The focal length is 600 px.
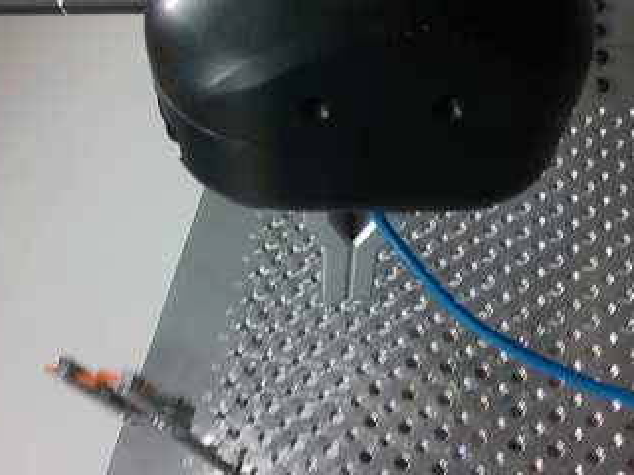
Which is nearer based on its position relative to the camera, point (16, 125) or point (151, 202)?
point (151, 202)

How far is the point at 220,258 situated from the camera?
16.72 inches

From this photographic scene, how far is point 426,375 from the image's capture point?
1.174ft

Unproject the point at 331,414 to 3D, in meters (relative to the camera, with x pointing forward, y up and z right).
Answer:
(0.354, -0.105, 0.009)

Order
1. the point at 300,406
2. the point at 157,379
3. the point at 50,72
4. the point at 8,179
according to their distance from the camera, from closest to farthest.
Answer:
1. the point at 300,406
2. the point at 157,379
3. the point at 8,179
4. the point at 50,72

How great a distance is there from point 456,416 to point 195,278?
196 millimetres

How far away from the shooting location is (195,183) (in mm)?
482

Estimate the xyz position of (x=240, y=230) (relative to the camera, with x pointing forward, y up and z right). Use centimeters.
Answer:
(43.5, 0.5, -5.5)

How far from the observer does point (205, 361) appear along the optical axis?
1.260 ft

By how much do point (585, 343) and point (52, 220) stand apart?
0.40 meters

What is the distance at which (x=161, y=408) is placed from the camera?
0.752 feet

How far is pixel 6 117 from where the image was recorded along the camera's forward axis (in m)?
0.57

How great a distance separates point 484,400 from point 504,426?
0.68 inches

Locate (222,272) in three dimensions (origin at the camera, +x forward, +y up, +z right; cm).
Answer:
(41.8, -2.4, -6.6)

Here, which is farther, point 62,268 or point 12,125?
point 12,125

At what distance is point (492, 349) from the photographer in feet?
1.18

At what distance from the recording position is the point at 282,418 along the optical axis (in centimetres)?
35.7

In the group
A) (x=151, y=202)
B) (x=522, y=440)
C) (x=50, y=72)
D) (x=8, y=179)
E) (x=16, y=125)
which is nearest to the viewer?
(x=522, y=440)

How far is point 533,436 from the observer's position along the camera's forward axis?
1.084ft

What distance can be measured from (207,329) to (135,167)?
0.586 ft

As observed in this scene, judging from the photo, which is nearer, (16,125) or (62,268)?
(62,268)

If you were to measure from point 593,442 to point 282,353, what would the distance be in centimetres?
18.2

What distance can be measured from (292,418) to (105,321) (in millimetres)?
157
